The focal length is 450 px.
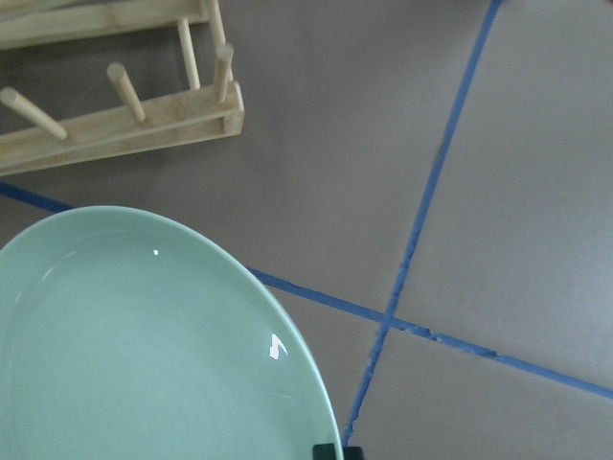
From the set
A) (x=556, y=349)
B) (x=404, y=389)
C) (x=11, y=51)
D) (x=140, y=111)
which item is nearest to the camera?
(x=140, y=111)

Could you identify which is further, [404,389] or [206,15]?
[404,389]

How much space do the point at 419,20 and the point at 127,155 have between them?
31.1 cm

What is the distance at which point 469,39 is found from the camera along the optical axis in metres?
0.456

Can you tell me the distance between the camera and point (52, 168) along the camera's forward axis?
0.376m

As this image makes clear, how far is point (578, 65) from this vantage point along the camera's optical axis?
484 millimetres

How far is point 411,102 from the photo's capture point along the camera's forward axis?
44.3 cm

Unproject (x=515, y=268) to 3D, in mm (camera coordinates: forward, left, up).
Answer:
(462, -217, -38)

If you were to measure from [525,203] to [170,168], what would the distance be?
1.171 ft

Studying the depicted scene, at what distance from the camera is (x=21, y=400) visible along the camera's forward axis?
195 millimetres

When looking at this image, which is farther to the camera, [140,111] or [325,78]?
[325,78]

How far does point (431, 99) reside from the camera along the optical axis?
0.447 metres

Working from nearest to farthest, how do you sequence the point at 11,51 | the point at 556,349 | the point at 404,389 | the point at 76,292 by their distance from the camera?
the point at 76,292 → the point at 11,51 → the point at 404,389 → the point at 556,349

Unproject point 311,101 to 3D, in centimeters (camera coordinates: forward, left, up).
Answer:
(42.3, -0.5, 12.5)

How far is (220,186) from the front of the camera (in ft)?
1.333

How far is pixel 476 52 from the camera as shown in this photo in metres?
0.457

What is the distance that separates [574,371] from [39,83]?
0.590 metres

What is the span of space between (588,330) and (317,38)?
0.417 metres

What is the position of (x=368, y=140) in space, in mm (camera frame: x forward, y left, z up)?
(434, -60, 90)

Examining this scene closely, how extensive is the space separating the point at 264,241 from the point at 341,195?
3.40 inches

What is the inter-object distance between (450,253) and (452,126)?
12.9cm

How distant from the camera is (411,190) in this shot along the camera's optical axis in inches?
17.41

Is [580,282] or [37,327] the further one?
[580,282]
